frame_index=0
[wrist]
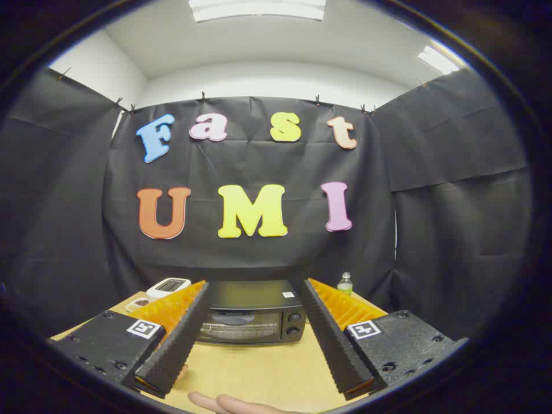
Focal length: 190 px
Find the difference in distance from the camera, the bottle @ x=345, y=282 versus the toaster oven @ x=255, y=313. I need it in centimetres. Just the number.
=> 20
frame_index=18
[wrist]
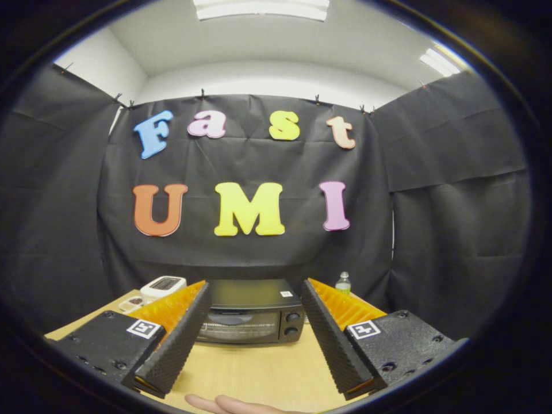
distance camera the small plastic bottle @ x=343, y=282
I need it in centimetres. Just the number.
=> 58
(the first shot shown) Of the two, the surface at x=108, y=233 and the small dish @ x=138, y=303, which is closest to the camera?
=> small dish @ x=138, y=303
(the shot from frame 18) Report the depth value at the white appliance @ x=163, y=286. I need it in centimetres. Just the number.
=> 51
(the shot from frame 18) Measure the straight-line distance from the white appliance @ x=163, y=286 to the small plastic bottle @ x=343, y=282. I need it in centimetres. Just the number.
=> 63
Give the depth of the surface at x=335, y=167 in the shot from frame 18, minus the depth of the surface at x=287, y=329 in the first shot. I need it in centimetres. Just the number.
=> 66
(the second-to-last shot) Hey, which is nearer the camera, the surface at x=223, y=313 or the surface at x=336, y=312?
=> surface at x=336, y=312
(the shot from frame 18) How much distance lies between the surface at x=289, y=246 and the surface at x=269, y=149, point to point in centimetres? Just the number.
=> 62
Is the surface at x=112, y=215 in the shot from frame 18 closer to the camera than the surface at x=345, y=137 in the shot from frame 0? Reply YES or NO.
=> YES.
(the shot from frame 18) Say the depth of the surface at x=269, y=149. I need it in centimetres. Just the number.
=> 103
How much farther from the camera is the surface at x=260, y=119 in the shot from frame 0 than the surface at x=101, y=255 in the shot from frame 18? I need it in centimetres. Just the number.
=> 45
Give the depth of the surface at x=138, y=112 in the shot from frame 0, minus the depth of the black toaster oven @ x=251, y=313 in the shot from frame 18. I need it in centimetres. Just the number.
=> 59
